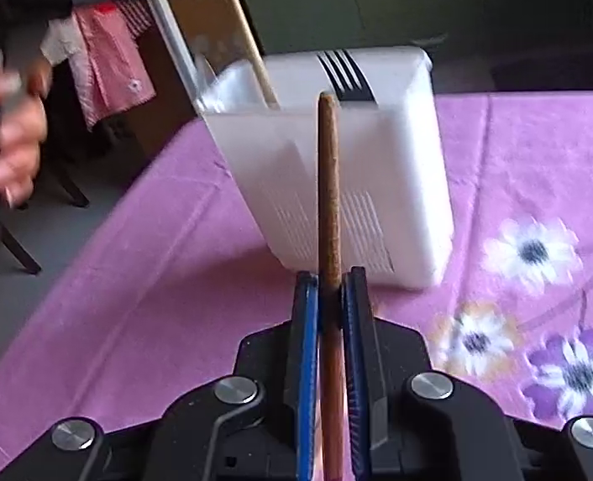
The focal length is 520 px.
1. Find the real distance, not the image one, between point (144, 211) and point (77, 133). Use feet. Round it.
7
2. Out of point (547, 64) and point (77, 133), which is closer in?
point (547, 64)
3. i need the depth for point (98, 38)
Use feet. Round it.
4
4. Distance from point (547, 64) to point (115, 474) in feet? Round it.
7
